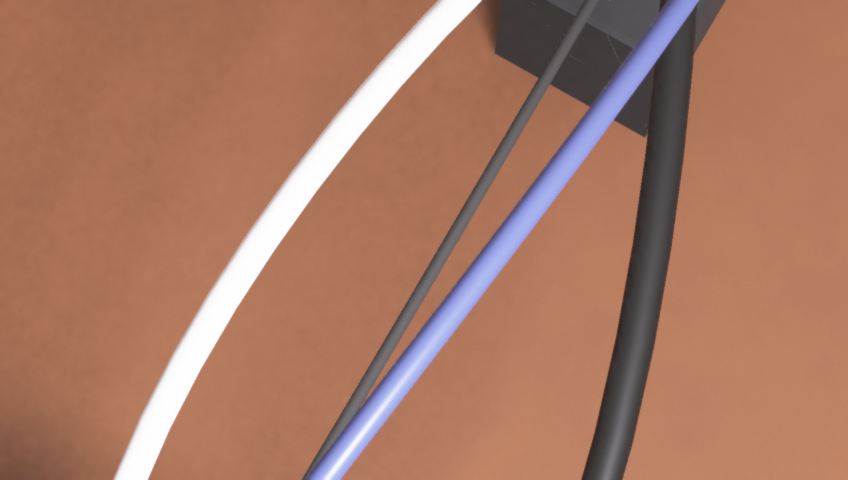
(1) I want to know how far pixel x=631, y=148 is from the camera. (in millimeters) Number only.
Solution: 858
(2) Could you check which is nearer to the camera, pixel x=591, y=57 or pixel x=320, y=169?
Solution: pixel x=320, y=169
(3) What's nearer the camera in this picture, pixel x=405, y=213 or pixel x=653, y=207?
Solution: pixel x=653, y=207
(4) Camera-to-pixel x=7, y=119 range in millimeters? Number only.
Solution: 855
